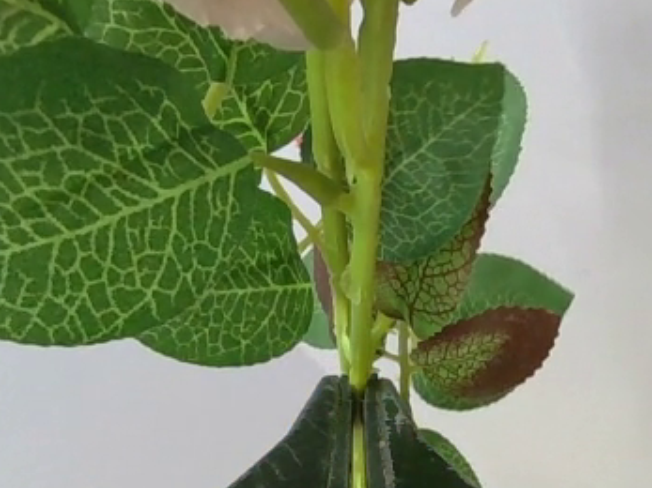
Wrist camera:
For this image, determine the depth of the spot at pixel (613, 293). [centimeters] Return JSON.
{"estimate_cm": 33.3}
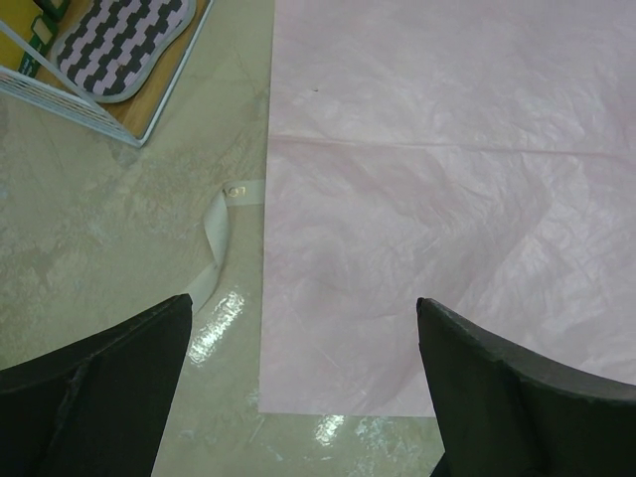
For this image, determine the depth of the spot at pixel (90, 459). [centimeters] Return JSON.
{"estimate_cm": 8.3}
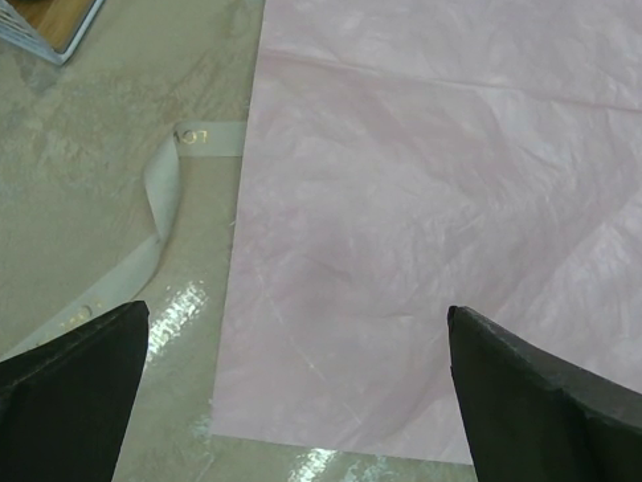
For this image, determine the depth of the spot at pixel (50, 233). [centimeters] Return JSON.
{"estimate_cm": 35.0}
